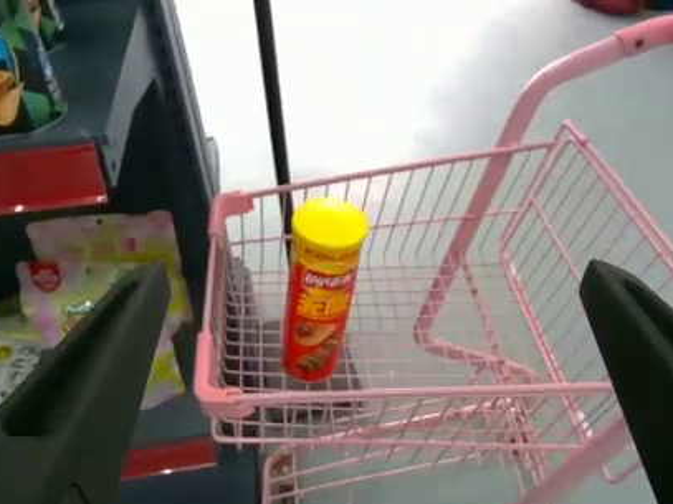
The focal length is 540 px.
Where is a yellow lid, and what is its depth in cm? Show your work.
Location: (331, 223)
Edges: (295, 219), (367, 228)
Span in pixels = √((367 - 295)² + (228 - 219)²) = 73 px
Real span ≈ 6.5 cm
Depth = focal length × real span / span in pixels = 540 × 6.5 / 73 = 48.1 cm
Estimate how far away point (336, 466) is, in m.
1.133
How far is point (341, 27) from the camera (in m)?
2.599
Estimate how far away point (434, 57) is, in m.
2.431
